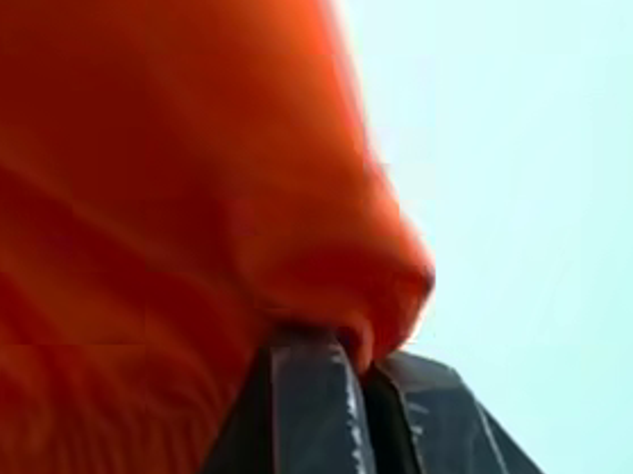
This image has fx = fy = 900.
Query: Please tell me whether the spot at pixel (x=121, y=436) or the spot at pixel (x=316, y=171) is farther from the camera.
A. the spot at pixel (x=121, y=436)
B. the spot at pixel (x=316, y=171)
Result: A
Query: Give me the range from the camera to the spot at pixel (x=259, y=175).
A. 25 mm
B. 45 mm
C. 81 mm
Result: C
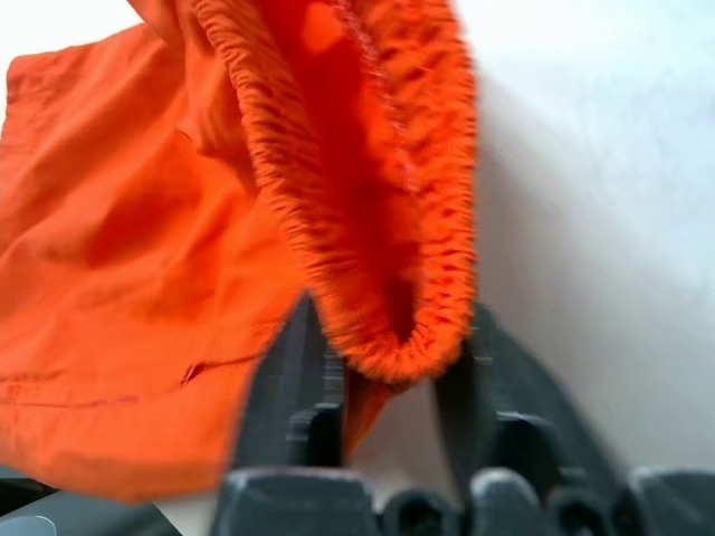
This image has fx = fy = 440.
Query: Please tell me whether the spot at pixel (x=447, y=214) or the spot at pixel (x=96, y=288) is farther from the camera.
A. the spot at pixel (x=447, y=214)
B. the spot at pixel (x=96, y=288)
Result: B
Query: Give me the range from the camera to the spot at pixel (x=98, y=319).
A. 30 mm
B. 89 mm
C. 52 mm
D. 155 mm
Result: D
